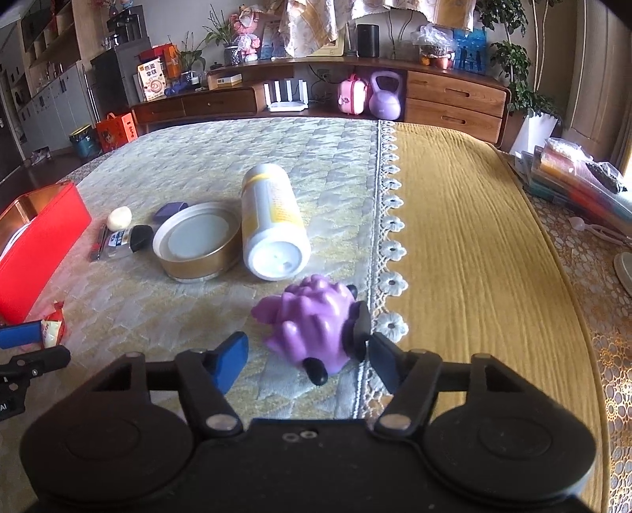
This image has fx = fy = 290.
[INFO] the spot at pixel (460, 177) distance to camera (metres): 0.307
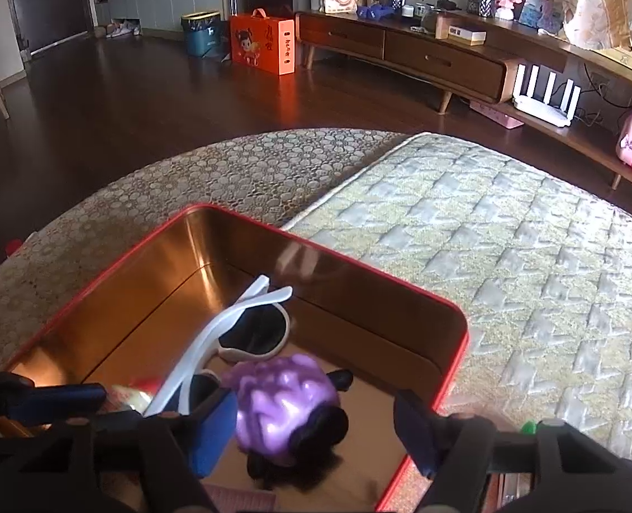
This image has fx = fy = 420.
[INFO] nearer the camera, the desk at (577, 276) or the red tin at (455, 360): red tin
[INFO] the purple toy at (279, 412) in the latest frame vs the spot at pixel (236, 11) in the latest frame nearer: purple toy at (279, 412) in the latest frame
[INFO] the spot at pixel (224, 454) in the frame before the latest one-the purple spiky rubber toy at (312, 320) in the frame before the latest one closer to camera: spot at pixel (224, 454) in the frame before the latest one
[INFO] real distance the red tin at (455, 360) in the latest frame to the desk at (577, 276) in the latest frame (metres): 0.202
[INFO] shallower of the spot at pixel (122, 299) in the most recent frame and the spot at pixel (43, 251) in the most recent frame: spot at pixel (122, 299) in the most recent frame
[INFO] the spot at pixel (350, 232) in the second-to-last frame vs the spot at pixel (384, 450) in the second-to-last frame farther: spot at pixel (350, 232) in the second-to-last frame
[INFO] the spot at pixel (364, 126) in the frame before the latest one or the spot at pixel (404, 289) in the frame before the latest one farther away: spot at pixel (364, 126) in the frame before the latest one
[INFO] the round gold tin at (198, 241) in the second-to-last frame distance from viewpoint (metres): 0.220
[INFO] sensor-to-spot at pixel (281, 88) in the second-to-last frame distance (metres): 1.541
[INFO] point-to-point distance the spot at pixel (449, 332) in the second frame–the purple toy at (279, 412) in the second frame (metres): 0.093
